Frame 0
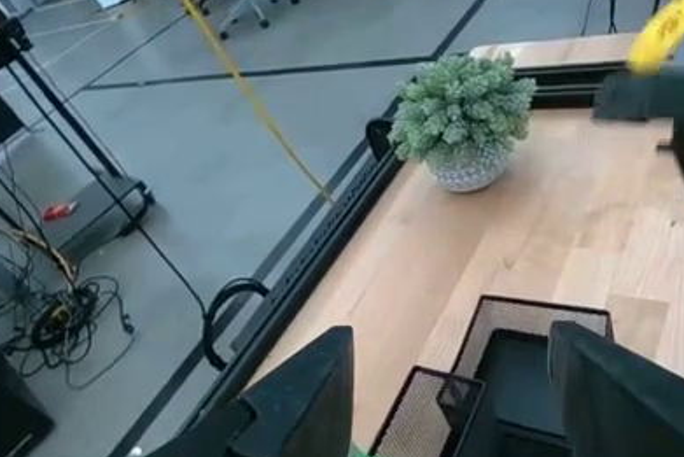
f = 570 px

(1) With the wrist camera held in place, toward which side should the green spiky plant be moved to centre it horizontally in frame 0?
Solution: left
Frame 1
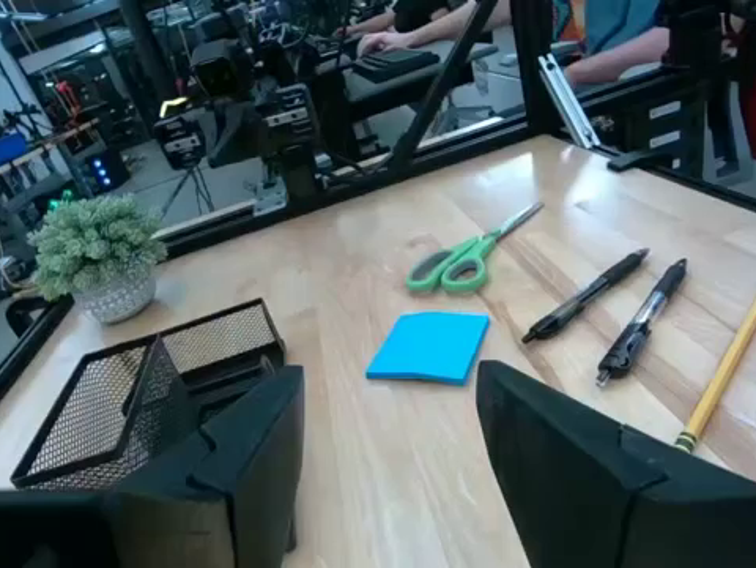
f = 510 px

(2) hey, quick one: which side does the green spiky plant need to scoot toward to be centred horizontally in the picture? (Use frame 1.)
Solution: right
